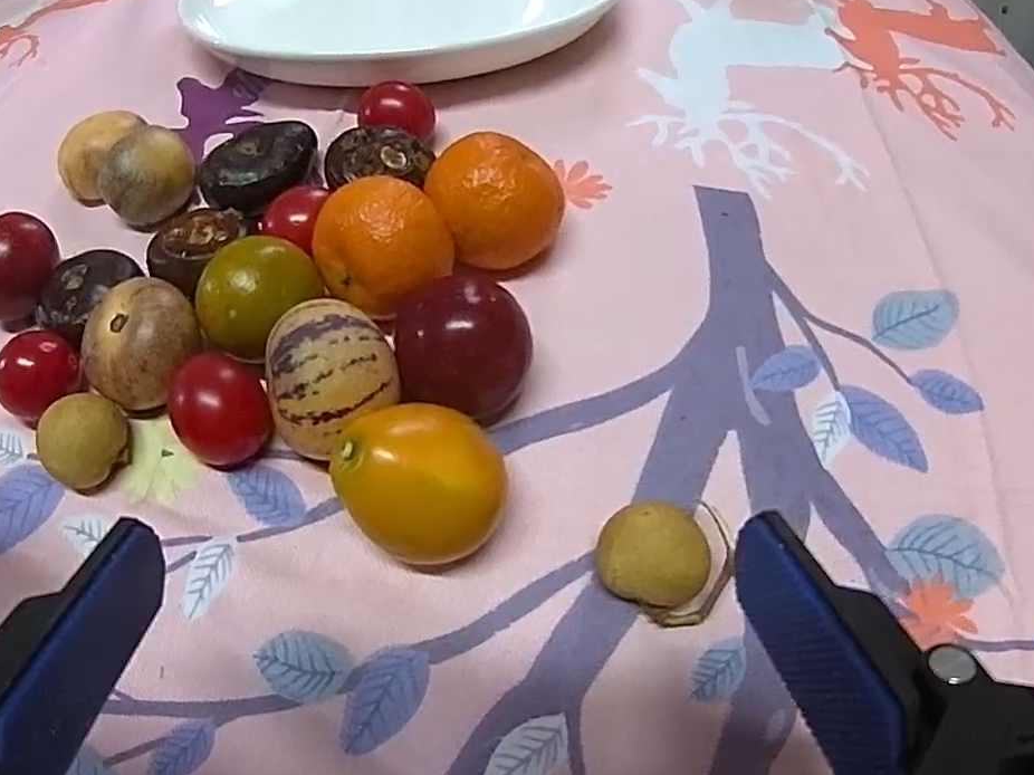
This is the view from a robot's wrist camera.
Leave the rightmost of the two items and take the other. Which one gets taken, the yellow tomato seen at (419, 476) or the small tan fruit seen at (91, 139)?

the small tan fruit

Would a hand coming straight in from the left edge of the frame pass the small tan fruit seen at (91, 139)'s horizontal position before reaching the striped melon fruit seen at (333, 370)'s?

yes

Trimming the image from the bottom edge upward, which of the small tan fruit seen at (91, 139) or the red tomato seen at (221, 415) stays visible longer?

the small tan fruit

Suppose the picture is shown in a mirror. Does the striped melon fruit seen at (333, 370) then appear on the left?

no

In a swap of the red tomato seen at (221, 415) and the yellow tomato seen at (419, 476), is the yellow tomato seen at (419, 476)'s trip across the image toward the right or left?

left

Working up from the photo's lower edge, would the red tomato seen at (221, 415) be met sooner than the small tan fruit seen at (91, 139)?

yes

